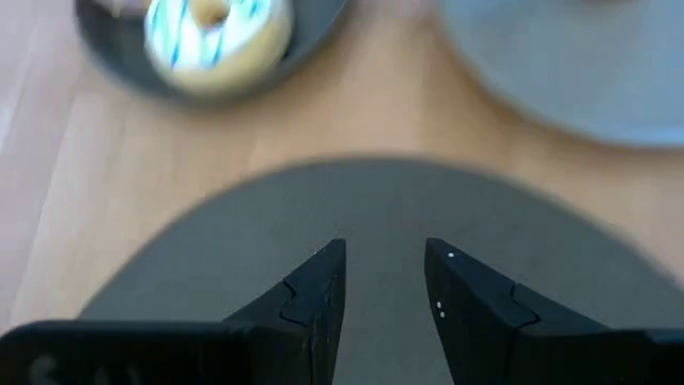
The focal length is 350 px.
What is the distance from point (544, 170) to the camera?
6.87 inches

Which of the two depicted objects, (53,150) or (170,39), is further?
(53,150)

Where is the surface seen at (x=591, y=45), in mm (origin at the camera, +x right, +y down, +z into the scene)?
(131, -80, 182)

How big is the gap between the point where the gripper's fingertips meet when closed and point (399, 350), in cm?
8.0

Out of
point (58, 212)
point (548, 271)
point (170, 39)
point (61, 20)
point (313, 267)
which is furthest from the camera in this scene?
point (61, 20)

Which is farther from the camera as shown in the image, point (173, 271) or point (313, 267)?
point (173, 271)

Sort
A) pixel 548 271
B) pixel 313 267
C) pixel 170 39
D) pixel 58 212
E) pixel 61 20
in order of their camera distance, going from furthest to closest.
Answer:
1. pixel 61 20
2. pixel 58 212
3. pixel 170 39
4. pixel 548 271
5. pixel 313 267

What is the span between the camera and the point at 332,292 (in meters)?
0.074

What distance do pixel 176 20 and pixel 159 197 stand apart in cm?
10.0

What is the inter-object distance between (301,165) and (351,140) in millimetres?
31

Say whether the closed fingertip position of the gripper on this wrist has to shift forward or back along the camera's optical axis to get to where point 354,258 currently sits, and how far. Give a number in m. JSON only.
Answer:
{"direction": "forward", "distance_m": 0.069}

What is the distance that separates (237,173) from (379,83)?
3.80 inches

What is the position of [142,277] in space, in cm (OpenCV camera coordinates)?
(-11.4, 4.6, 19.4)

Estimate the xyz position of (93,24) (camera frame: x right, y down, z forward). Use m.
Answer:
(-0.163, -0.112, 0.222)

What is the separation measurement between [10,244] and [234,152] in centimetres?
15.4

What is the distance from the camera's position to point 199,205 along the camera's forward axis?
19.9 cm

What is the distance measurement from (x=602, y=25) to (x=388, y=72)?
0.378ft

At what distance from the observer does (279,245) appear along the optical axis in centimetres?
18.6

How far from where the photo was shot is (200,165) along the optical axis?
204 mm

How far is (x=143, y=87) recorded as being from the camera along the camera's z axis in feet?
0.658

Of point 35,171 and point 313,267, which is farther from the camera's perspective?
point 35,171

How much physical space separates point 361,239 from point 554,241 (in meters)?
0.094

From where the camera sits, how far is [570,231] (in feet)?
0.546

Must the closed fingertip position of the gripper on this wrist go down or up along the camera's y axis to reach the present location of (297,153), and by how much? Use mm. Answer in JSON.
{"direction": "up", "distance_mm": 43}

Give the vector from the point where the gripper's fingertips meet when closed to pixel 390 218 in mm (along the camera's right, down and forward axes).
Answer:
(13, -8, 70)

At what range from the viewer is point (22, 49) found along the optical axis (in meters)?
0.246

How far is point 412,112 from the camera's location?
191mm
